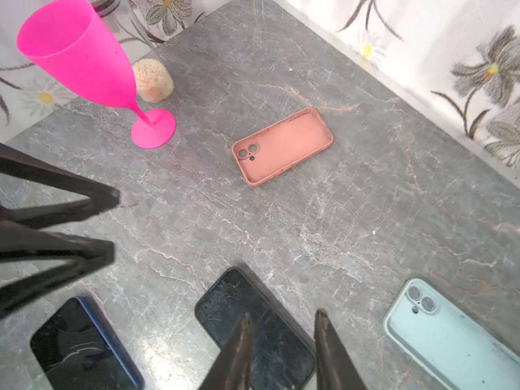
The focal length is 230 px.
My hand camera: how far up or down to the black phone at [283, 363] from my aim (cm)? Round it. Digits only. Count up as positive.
-20
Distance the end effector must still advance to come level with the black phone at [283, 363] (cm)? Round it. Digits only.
10
